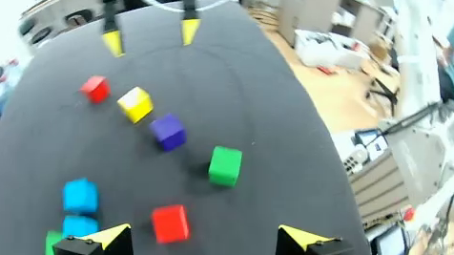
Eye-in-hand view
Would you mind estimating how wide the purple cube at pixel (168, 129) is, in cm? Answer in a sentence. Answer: Width-wise, the purple cube at pixel (168, 129) comes in at 3.3cm.
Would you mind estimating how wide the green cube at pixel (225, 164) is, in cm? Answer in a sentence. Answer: Width-wise, the green cube at pixel (225, 164) comes in at 3.2cm.
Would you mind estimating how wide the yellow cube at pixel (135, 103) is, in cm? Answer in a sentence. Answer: Width-wise, the yellow cube at pixel (135, 103) comes in at 3.8cm.
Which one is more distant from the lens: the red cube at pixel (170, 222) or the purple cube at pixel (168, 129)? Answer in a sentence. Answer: When the red cube at pixel (170, 222) and the purple cube at pixel (168, 129) are compared by camera distance, the farther is the purple cube.
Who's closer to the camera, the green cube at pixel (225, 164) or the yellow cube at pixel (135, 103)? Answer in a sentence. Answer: Of the green cube at pixel (225, 164) and the yellow cube at pixel (135, 103), the lower depth value goes to the green cube.
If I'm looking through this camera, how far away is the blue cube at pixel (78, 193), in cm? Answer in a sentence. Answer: The distance from the camera to the blue cube at pixel (78, 193) is 19.4cm.
